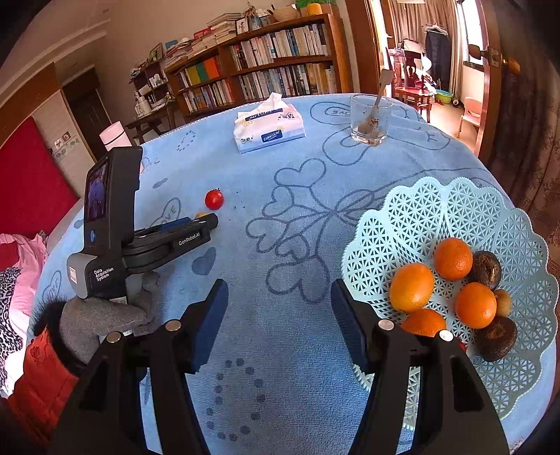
Input: Do you think the spot at pixel (109, 309) or the spot at pixel (148, 285) is closer to the camera? Reply in plain English.
Output: Of the two, the spot at pixel (109, 309) and the spot at pixel (148, 285), the one nearest the camera is the spot at pixel (109, 309).
Input: Is the spot at pixel (265, 89) more distant from the camera than 7 feet?
Output: No.
Input: What distance separates the spot at pixel (459, 270) from the camera? Reply in plain English.
Output: Relative to the camera, the spot at pixel (459, 270) sits at a depth of 0.4 feet.
Input: how far away is the spot at pixel (437, 120) from the spot at pixel (182, 73)
Reply in plain English.
Output: A string stretched from the spot at pixel (182, 73) to the spot at pixel (437, 120) would measure 10.0 feet.
Input: Let me check the distance from the spot at pixel (441, 106) to the spot at pixel (459, 270). Reply in plain English.
Output: Measured in 3D, the distance from the spot at pixel (441, 106) to the spot at pixel (459, 270) is 13.0 feet.
Input: Camera distance of the spot at pixel (441, 106)? Reply in plain English.
Output: The distance between the lens and the spot at pixel (441, 106) is 7.6 feet.
Input: If I'm looking through this camera, how far away is the spot at pixel (437, 120)? Reply in plain English.
Output: The z-distance from the camera to the spot at pixel (437, 120) is 6.6 feet.
Input: Tell me how far into the scene the spot at pixel (182, 73) sits, measured from the camera. Reply in plain English.
Output: Seen from the camera, the spot at pixel (182, 73) lies at a depth of 4.9 feet.
